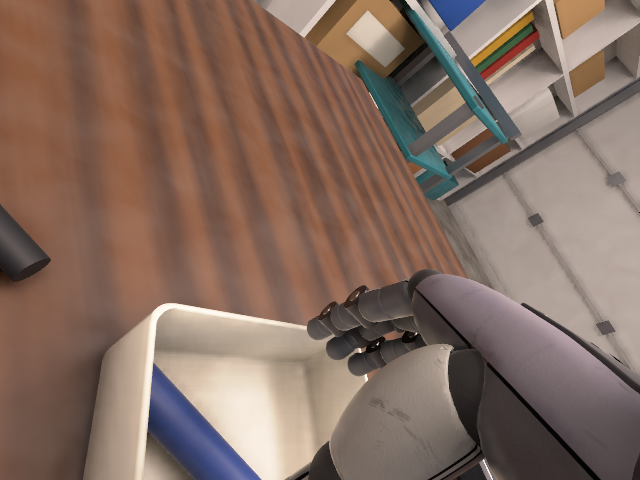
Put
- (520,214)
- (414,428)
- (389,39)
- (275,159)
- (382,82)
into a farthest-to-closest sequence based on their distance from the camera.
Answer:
(520,214) > (382,82) > (389,39) > (275,159) > (414,428)

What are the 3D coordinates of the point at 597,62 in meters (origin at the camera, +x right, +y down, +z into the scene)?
(1.962, -1.255, 2.518)

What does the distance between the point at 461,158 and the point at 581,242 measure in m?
2.279

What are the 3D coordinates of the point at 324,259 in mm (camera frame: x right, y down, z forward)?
(4, 19, 341)

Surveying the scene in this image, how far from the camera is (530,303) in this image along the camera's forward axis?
3497 mm

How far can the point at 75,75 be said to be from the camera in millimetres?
240

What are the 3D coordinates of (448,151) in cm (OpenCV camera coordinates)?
(104.3, -71.8, 289.1)

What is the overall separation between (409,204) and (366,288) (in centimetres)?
47.7

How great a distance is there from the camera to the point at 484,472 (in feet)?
0.975

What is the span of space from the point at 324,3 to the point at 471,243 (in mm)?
3125

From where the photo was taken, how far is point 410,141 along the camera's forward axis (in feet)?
5.214

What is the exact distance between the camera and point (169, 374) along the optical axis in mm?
183

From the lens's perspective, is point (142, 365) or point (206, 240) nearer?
point (142, 365)

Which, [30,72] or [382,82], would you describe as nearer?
[30,72]

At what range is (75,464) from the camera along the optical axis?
143 millimetres

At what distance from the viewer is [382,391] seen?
0.078 m

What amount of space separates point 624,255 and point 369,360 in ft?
12.778

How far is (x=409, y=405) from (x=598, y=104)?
415.1 cm

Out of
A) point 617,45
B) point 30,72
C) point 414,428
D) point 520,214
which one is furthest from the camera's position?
point 520,214

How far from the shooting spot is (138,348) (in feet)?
0.449

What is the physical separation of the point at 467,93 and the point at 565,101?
2.382m

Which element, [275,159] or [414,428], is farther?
[275,159]

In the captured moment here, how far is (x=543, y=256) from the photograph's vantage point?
3.446m
